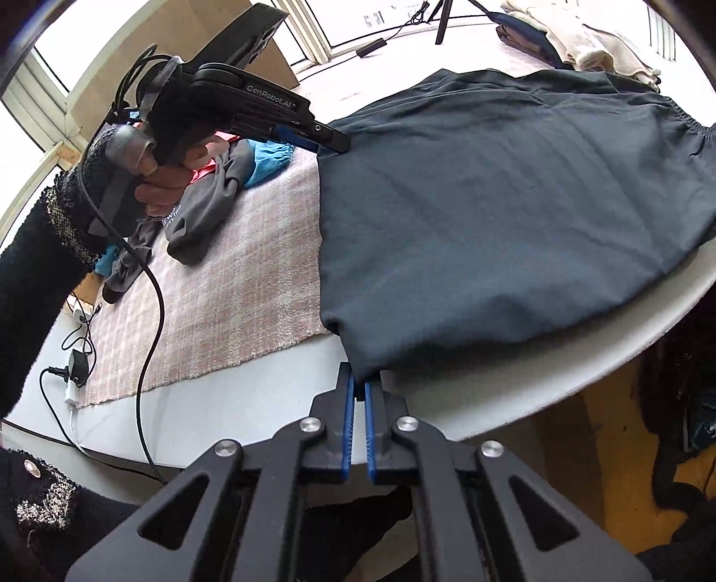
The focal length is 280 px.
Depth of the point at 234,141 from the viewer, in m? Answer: 0.309 metres
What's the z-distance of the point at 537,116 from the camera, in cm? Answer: 16.6 centimetres
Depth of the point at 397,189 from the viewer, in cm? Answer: 17.3 centimetres
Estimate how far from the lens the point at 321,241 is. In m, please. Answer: 0.175 metres
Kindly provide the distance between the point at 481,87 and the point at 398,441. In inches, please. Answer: 11.9 inches
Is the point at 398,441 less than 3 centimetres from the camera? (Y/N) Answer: N
